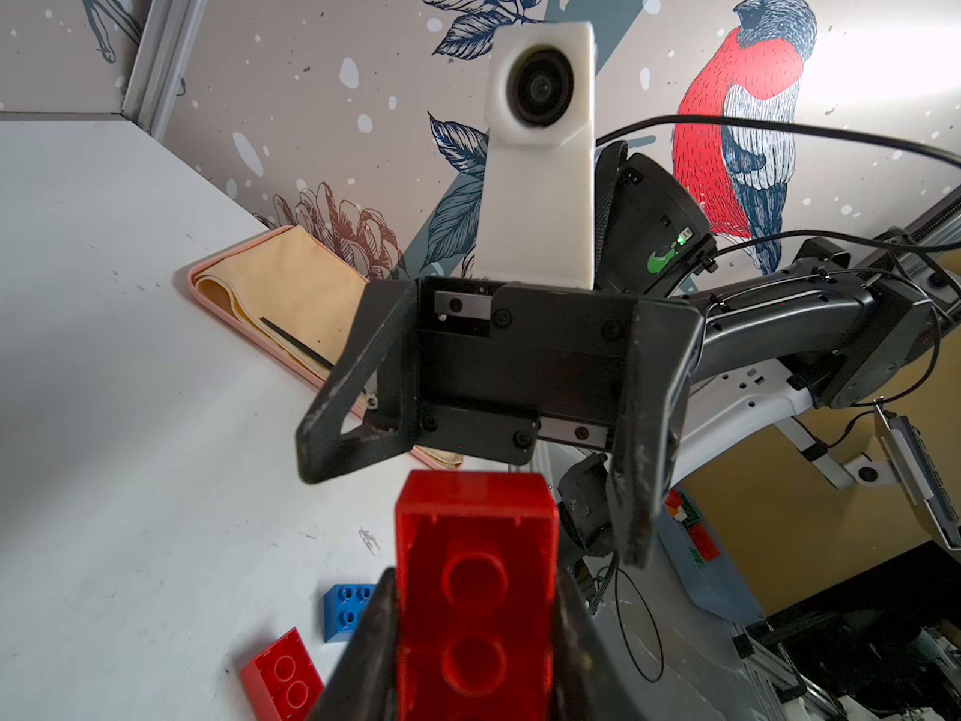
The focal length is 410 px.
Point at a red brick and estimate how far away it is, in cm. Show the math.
Location: (475, 579)
Endpoints: (397, 596), (555, 596)
Size in pixels = 555 - 397 = 158 px
True size ≈ 3.0 cm
Depth = focal length * true size / size in pixels = 410 * 3.0 / 158 = 7.8 cm
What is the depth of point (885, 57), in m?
0.520
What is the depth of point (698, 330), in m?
0.117
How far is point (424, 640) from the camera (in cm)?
7.7
